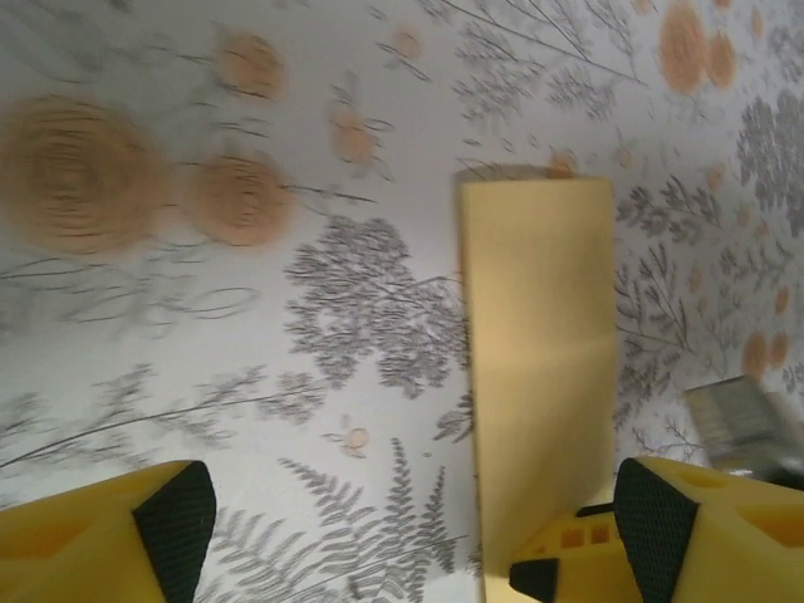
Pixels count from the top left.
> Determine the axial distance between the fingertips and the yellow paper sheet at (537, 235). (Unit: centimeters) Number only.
13.7
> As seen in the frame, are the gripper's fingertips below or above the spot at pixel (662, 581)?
above
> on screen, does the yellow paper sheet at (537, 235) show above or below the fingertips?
above
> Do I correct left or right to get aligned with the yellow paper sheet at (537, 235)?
right
